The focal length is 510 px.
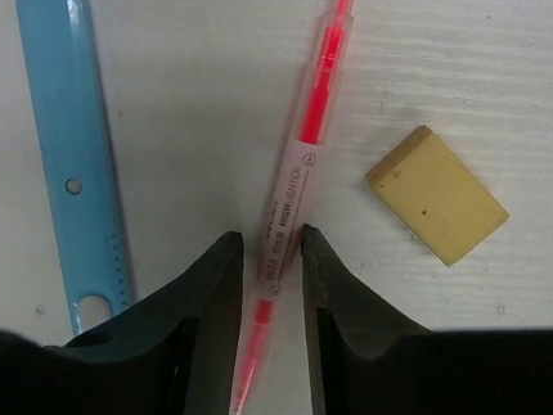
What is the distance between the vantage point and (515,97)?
0.435 feet

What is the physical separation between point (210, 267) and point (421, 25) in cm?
8.1

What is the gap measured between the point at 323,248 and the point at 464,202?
40 mm

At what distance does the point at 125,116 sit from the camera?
14.2cm

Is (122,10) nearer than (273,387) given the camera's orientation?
Yes

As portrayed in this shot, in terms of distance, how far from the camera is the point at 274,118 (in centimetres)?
13.9

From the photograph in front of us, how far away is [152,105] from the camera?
14.1 centimetres

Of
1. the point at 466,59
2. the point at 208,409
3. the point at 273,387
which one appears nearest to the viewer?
the point at 208,409

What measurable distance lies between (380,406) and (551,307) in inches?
5.03

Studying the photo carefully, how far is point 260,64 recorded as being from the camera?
0.135 meters

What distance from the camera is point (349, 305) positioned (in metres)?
0.089

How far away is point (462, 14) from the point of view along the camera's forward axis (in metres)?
0.126

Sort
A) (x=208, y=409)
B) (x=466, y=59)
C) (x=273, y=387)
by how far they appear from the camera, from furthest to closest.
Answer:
(x=273, y=387) → (x=466, y=59) → (x=208, y=409)

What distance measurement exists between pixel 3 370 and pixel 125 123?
0.374 ft

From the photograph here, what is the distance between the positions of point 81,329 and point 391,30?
0.123m

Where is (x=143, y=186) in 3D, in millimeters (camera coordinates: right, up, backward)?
(-39, 6, -149)

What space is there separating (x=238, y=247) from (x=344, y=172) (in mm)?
36

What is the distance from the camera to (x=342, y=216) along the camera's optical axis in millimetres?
148

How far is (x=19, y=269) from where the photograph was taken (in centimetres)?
16.2

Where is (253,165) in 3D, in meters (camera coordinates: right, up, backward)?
(-0.006, 0.012, -0.144)

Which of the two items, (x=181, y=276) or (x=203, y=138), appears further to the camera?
(x=203, y=138)

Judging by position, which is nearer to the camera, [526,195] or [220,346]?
[220,346]

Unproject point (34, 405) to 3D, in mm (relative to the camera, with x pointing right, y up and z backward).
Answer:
(-19, -16, -41)
